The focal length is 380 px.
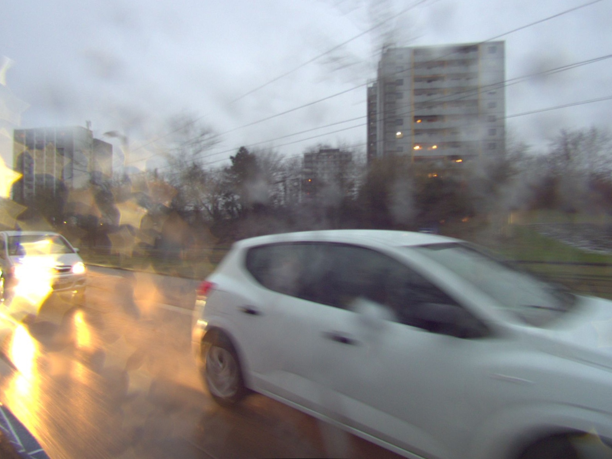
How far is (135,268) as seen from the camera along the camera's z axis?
51.9 feet

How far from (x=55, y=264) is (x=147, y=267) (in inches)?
241

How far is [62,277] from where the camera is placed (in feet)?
31.8

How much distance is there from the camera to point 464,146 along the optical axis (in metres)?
79.4

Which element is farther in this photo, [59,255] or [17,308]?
[59,255]

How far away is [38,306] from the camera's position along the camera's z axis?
363 inches

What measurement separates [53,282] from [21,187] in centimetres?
3435

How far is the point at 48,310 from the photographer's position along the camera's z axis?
31.0 feet

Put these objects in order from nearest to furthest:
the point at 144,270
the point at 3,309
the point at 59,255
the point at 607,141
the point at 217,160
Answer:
the point at 3,309 < the point at 59,255 < the point at 217,160 < the point at 144,270 < the point at 607,141

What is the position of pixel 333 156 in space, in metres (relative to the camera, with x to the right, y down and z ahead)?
(3.04, -7.83, 42.17)

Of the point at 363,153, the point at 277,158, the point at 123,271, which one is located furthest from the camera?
the point at 277,158

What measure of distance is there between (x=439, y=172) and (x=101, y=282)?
40542 mm

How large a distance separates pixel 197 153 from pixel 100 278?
569cm

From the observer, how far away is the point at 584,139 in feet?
201

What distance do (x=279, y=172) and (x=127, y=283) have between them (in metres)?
36.7

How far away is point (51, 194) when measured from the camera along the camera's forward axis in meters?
28.7

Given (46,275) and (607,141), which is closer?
(46,275)

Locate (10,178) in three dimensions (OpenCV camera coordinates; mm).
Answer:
(-27176, -4601, 35154)

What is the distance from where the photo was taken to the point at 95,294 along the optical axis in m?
10.1

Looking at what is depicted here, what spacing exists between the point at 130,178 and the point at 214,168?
34261 mm

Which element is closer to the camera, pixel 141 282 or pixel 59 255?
pixel 59 255

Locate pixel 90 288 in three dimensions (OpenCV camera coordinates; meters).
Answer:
(-5.76, 1.52, 10.21)

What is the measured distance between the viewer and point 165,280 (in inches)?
515
